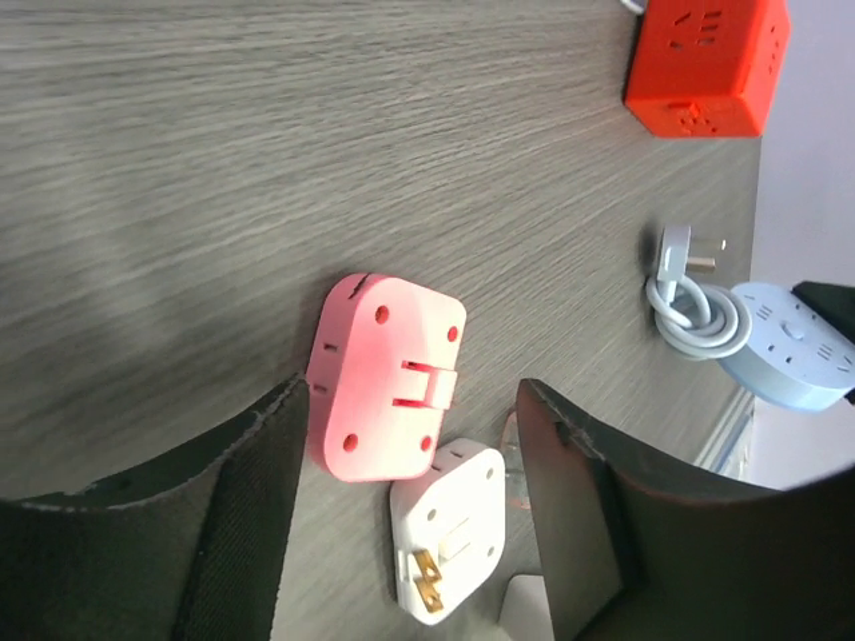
Should the gripper move to the right or to the left in order to pull away from the white adapter at pixel x=448, y=528? Answer: left
Will the fingertips go beyond the pink adapter at pixel x=368, y=361 if the gripper is pushed forward 0.03 m? Answer yes or no. Answer: yes
To reach the pink adapter at pixel x=368, y=361 in this image, which way should the white adapter at pixel x=448, y=528 go vertically? Answer: up
Left or right: which lateral move takes the gripper toward the pink adapter at pixel x=368, y=361? Answer: left
